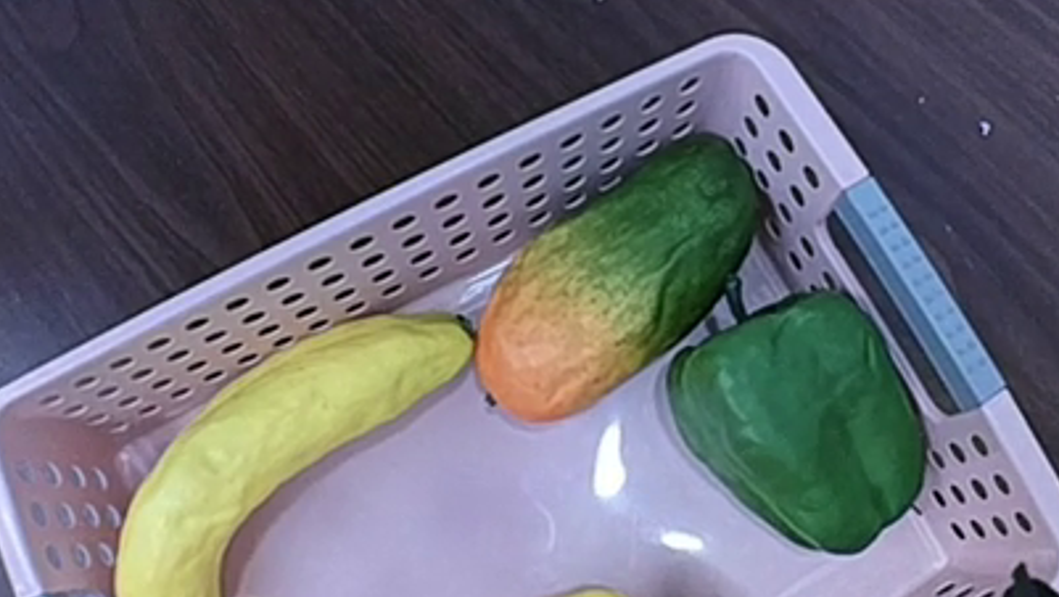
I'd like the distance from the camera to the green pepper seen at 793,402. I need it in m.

0.26 m.

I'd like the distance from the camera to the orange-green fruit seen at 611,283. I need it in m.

0.28 m.

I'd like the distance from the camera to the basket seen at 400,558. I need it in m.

0.29 m.

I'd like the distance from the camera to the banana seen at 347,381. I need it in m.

0.26 m.

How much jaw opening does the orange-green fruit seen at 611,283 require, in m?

0.05 m.

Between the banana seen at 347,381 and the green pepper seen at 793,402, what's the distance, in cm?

14 cm.

